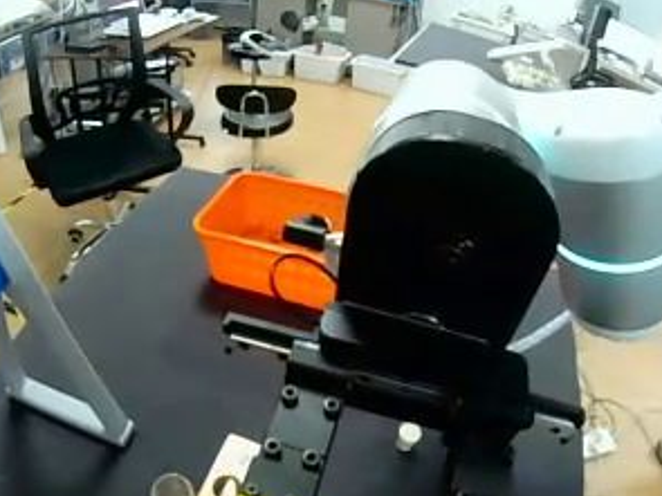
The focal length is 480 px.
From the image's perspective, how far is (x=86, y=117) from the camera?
1.595 m

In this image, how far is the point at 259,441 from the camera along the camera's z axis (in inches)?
17.05

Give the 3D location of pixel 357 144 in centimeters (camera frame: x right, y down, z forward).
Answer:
(15.7, -61.8, 278.7)

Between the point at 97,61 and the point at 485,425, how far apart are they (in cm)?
195.9

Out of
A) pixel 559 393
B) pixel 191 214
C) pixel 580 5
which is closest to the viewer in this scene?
pixel 559 393

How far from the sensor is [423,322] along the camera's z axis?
0.551 feet

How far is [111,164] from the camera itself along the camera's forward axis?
1.432 metres

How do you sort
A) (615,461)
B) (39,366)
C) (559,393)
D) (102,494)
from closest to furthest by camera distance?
(102,494) < (39,366) < (559,393) < (615,461)

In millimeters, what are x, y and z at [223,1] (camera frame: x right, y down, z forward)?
(-1116, -2752, 4609)

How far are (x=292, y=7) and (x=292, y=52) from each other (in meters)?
0.455

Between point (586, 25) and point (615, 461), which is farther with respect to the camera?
point (586, 25)

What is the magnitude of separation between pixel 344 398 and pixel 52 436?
396 millimetres

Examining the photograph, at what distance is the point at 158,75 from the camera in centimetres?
236.5

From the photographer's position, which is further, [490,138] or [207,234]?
[207,234]

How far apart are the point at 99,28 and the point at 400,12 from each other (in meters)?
2.443

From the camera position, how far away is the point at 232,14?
4688 mm

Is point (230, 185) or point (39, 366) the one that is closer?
point (39, 366)

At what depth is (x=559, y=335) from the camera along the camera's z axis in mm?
614

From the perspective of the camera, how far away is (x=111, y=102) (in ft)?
5.311

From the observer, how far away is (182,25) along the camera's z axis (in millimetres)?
1977

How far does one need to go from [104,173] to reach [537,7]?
178.80 inches

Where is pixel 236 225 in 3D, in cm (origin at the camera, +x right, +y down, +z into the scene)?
(-12.9, -3.3, 65.2)

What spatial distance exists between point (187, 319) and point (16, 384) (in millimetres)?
218
